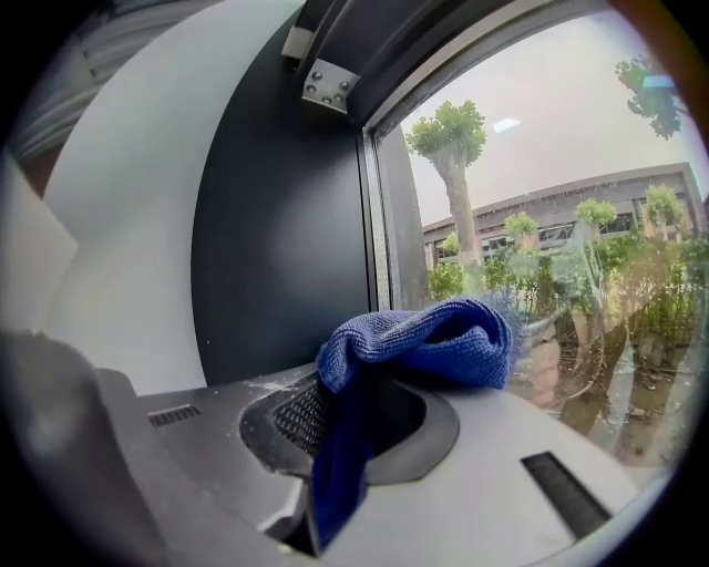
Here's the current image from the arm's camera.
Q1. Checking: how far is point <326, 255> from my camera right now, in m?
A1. 0.106 meters

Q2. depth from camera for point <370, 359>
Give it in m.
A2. 0.068 meters

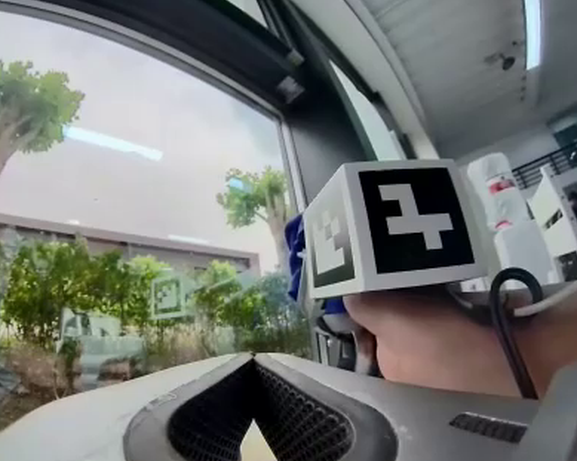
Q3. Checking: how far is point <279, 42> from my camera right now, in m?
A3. 0.362 meters

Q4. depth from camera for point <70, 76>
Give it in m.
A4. 0.164 meters

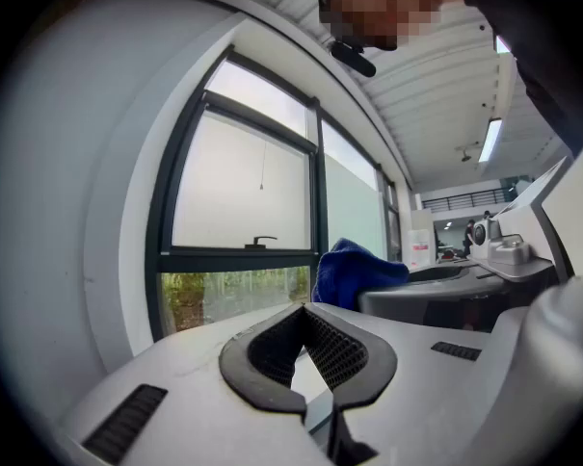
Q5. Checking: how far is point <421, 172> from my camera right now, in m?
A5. 2.189 meters

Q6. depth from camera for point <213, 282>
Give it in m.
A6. 0.675 meters

